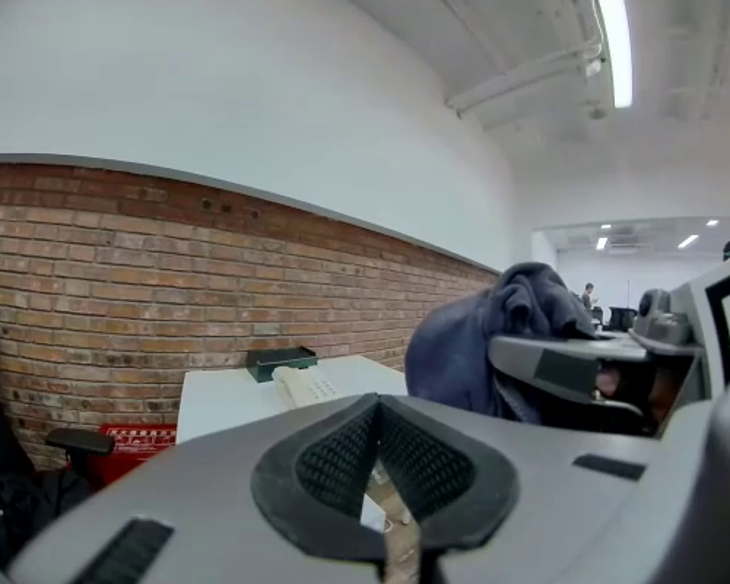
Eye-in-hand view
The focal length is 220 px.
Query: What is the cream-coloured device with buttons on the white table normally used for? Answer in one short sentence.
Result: It looks like a desk telephone, which is used for making and receiving calls.
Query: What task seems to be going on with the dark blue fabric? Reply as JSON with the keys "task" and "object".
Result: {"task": "holding or moving a piece of fabric with a gripper", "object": "dark blue fabric"}
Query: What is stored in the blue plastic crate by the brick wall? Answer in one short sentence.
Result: The crate by the brick wall is red, not blue, and its contents can't be made out.
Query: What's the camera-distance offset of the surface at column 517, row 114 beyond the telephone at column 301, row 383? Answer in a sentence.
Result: Taking the telephone at column 301, row 383 as the reference, the surface at column 517, row 114 is farther away by 43.9 in.
